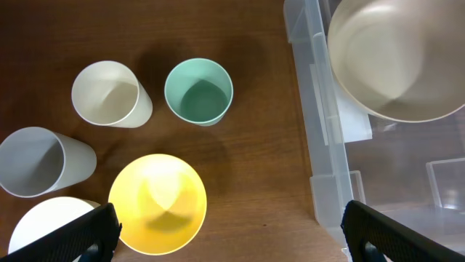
> Give the two-axis move, ignoring depth, that centers the gripper on the white bowl at (43,225).
Left by 0.241 m, then down by 0.167 m.
> Does the yellow bowl at (157,204) lie closer than 0.57 m to the tips of the claw?
Yep.
> Does the end effector have to travel left to line up with the grey cup at (40,161)?
Yep.
> Is the mint cup at (199,92) sitting left or right of the fingertips?
Left.
> How far do I shift left or right to line up with the white cup at (109,92)?
Left by 0.170 m.
